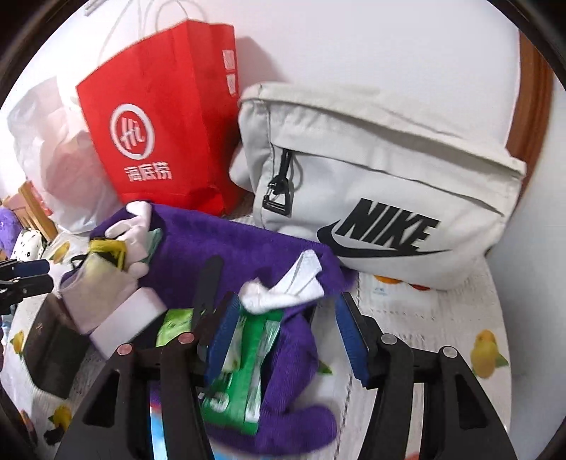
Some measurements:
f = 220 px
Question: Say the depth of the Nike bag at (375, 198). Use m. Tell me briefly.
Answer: Maybe 0.172 meters.

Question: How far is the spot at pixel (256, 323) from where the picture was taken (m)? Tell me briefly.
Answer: 0.191 meters or so.

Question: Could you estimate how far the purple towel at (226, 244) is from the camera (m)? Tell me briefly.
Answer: 0.261 meters.

